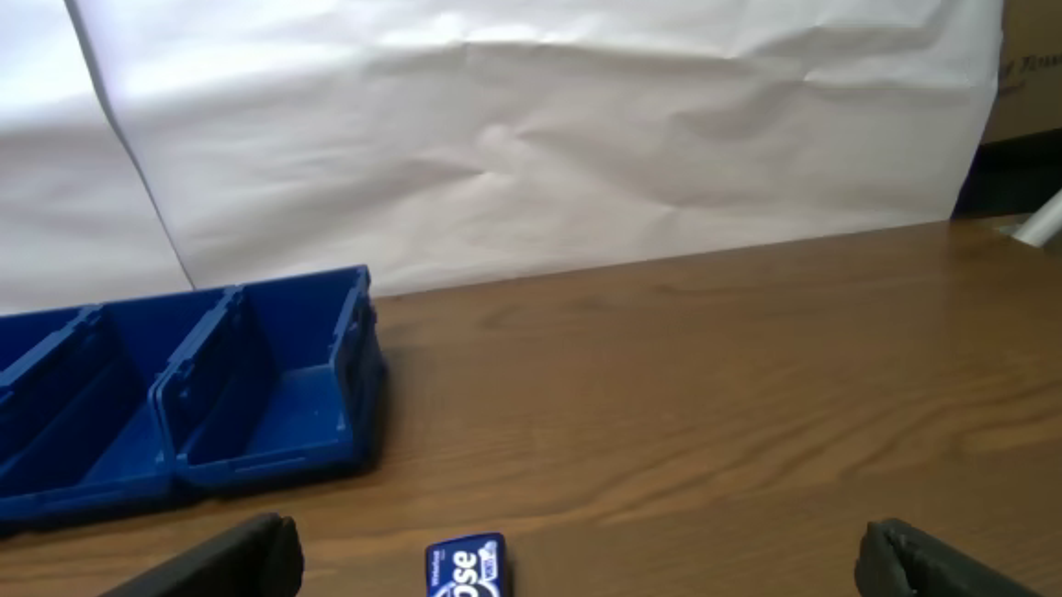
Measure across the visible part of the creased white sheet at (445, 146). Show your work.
Physical size ≈ 80.3 cm
Opposite edges: (133, 146), (974, 146)
Size in the image = 974 − 133 = 841 px
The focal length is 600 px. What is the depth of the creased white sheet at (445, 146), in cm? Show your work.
Distance from the camera = focal length × physical size ÷ size in the image = 600 × 80.3 ÷ 841 = 57.3 cm
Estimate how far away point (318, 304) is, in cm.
46.9
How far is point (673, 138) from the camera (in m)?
0.57
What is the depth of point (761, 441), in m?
0.38
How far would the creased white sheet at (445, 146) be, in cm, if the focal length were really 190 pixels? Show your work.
Distance from the camera = focal length × physical size ÷ size in the image = 190 × 80.3 ÷ 841 = 18.1 cm
